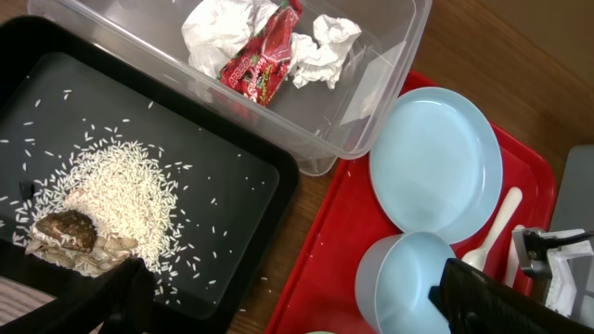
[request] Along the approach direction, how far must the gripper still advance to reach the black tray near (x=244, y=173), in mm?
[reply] 203
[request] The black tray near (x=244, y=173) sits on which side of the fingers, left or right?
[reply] left
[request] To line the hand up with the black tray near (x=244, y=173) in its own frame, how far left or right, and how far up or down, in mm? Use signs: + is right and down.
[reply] (-54, 68)
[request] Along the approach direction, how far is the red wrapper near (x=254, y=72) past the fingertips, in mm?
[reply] 238
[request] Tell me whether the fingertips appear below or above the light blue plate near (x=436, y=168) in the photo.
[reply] Below.
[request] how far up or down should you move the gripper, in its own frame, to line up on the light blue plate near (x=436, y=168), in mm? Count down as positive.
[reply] 91
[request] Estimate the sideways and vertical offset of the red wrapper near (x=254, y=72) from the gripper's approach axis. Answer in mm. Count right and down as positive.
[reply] (-42, -25)
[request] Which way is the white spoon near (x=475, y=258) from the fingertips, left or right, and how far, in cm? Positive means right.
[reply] 21.5
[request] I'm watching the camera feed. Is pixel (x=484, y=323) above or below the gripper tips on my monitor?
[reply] Below.
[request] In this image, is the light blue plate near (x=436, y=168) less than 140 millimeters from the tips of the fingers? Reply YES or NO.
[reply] NO.
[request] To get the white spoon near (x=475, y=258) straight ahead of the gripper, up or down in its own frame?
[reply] down
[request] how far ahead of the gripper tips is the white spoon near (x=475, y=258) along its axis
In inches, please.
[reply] 8.1
